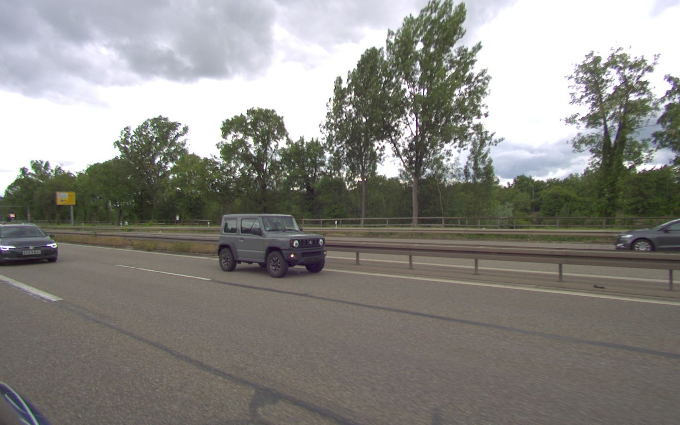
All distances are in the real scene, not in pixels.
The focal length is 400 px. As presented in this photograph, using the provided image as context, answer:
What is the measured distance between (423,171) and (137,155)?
159 feet

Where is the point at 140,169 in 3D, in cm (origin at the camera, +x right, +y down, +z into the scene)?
(-3382, -719, 6766)

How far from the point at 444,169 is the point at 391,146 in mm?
5396

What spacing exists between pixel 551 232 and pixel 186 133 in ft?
215

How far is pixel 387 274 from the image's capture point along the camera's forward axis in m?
10.2

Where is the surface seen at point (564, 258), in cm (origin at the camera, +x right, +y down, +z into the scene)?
(501, 99, 876)

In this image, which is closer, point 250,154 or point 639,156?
point 639,156

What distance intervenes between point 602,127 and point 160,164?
62.5m

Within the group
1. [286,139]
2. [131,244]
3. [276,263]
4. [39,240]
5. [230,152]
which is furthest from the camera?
[286,139]

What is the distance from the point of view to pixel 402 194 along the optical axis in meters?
43.6

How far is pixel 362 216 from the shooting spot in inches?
1620

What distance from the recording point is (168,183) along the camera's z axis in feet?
205

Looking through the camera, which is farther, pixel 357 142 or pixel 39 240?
pixel 357 142

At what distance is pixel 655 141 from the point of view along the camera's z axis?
27442 millimetres

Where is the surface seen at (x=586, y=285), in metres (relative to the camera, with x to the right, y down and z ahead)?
(5.11, 1.47, 8.14)

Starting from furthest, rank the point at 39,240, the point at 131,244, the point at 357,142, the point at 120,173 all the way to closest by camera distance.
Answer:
1. the point at 120,173
2. the point at 357,142
3. the point at 131,244
4. the point at 39,240

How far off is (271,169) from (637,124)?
121ft

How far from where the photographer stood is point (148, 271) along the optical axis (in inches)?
442

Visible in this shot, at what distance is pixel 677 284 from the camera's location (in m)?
7.88

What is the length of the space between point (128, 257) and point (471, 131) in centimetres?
2975

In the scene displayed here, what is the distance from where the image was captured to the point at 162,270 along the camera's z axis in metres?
11.3

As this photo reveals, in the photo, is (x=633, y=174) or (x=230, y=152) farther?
(x=230, y=152)

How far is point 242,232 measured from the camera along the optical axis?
1140cm
